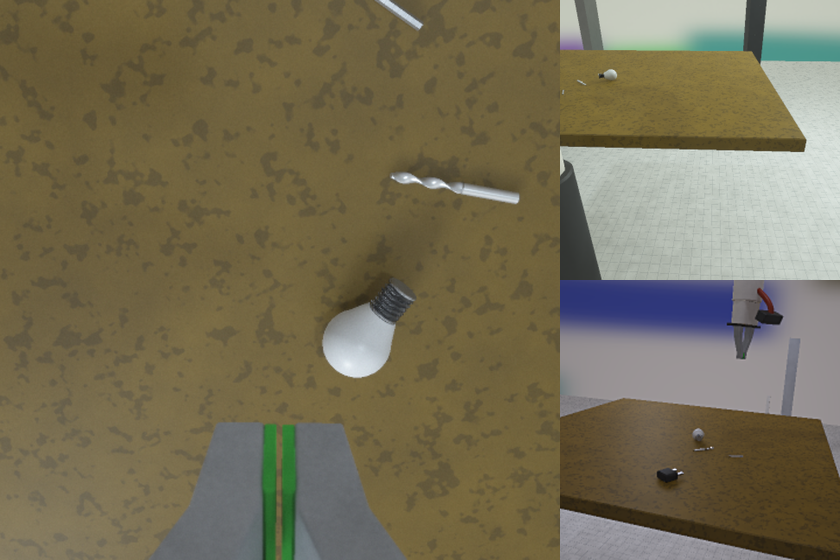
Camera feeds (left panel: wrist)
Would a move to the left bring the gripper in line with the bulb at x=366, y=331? no
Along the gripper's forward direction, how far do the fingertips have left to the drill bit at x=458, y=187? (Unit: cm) About 24.4 centimetres, forward only.
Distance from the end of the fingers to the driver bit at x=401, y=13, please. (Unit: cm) Distance is 25.3 centimetres.
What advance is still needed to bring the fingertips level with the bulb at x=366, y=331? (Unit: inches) I'd say 8.7 inches.
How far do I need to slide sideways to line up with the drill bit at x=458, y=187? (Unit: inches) Around 3.4 inches right.
